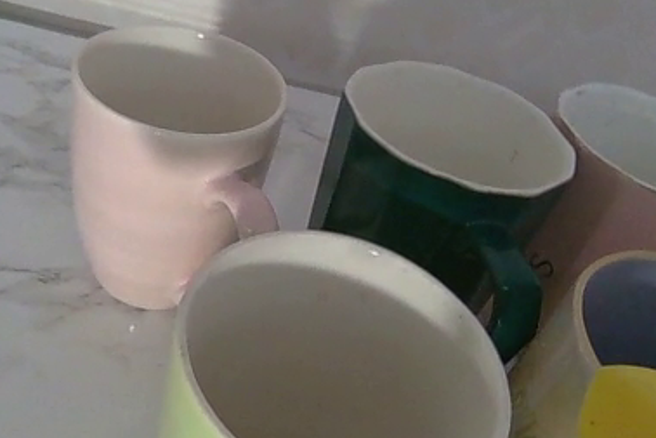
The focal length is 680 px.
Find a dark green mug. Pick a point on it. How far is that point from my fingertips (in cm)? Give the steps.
Where the fingertips would meet: at (238, 397), depth ≈ 9.5 cm
Dark green mug: at (486, 160), depth ≈ 26.3 cm
Ahead = object depth - fingertip depth = 26.3 - 9.5 = 16.8 cm
Right of the fingertips ≈ 9.8 cm
Down from the fingertips ≈ -3.9 cm
Distance = √(ahead² + right² + down²) = √(16.8² + 9.8² + (-3.9)²) = 19.8 cm
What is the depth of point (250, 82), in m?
0.272
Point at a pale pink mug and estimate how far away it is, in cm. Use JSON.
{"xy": [641, 192], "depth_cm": 23.5}
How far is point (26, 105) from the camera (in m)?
0.402
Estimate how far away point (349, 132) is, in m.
0.236
